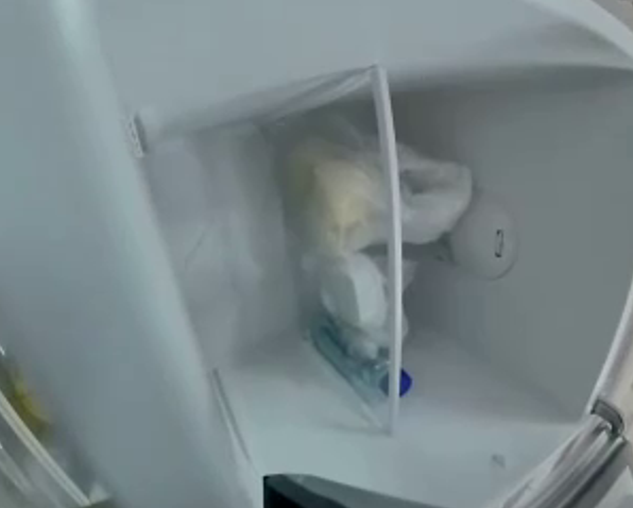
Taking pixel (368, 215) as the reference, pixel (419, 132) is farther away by 0.074 meters.
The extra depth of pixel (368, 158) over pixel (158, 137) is 0.085 meters.
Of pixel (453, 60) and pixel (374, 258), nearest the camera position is pixel (453, 60).
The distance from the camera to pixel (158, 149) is 0.439 meters.
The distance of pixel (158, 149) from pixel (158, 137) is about 0.101 meters.
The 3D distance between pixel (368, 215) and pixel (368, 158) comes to 0.079 meters.
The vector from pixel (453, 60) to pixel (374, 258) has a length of 0.239 meters.
